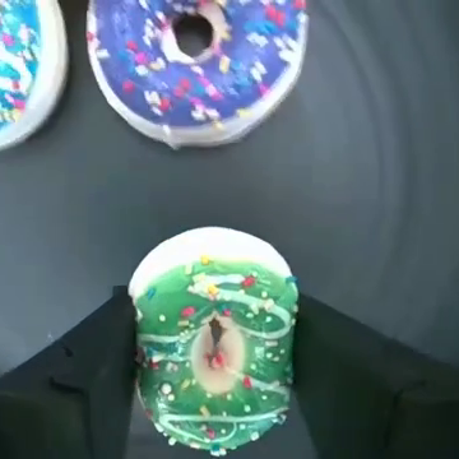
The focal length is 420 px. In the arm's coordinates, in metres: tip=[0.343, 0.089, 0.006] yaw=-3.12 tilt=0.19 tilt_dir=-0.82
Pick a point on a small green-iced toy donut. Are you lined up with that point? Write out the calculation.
Small green-iced toy donut: pixel (214, 334)
Spot straight below the gripper: (210, 303)
Offset right in the picture ≈ 0.002 m
Offset up in the picture ≈ 0.001 m
Picture right, in the arm's axes = (cos(yaw), sin(yaw)) = (cos(-3.12), sin(-3.12)) = (-1.000, -0.022)
Picture up, in the arm's axes = (-sin(yaw), cos(yaw)) = (0.022, -1.000)
Move = offset right × picture right + offset up × picture up = 0.002 × (-1.000, -0.022) + 0.001 × (0.022, -1.000) = (-0.002, -0.001) m
Target = tip + move = (0.343, 0.089) + (-0.002, -0.001) = (0.341, 0.088) m
Distance to move = √((-0.002)² + (-0.001)²) = 0.002 m
Lined up (within 0.02 m)? 0.002 < 0.02, so yes
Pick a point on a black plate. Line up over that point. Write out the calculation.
Black plate: pixel (423, 255)
Spot straight below the gripper: (210, 303)
Offset right in the picture ≈ 0.052 m
Offset up in the picture ≈ 0.015 m
Picture right, in the arm's axes = (cos(yaw), sin(yaw)) = (cos(-3.12), sin(-3.12)) = (-1.000, -0.022)
Picture up, in the arm's axes = (-sin(yaw), cos(yaw)) = (0.022, -1.000)
Move = offset right × picture right + offset up × picture up = 0.052 × (-1.000, -0.022) + 0.015 × (0.022, -1.000) = (-0.052, -0.016) m
Target = tip + move = (0.343, 0.089) + (-0.052, -0.016) = (0.291, 0.073) m
Distance to move = √((-0.052)² + (-0.016)²) = 0.054 m
Already lined up (within 0.02 m)? 0.054 ≥ 0.02, so no
